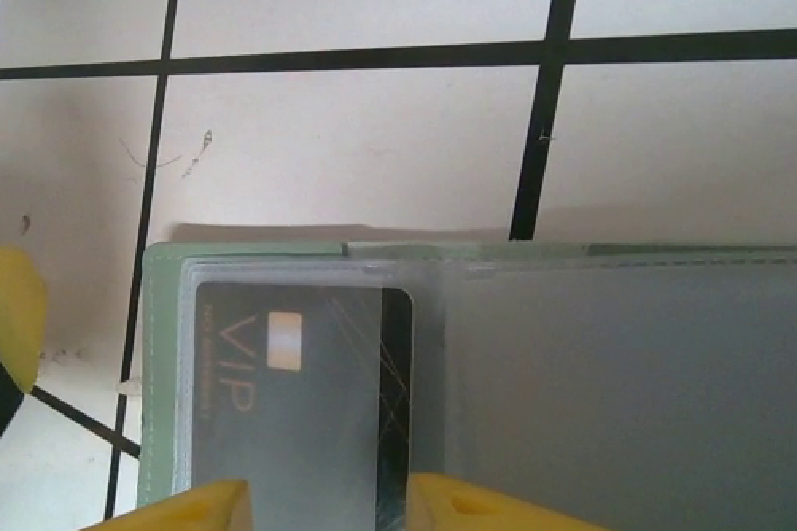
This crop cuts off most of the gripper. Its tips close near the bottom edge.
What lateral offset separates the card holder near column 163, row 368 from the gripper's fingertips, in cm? 3.9cm left
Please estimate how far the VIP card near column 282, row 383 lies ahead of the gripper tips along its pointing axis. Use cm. 3.6cm
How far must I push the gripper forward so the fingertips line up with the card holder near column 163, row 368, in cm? 5.9cm
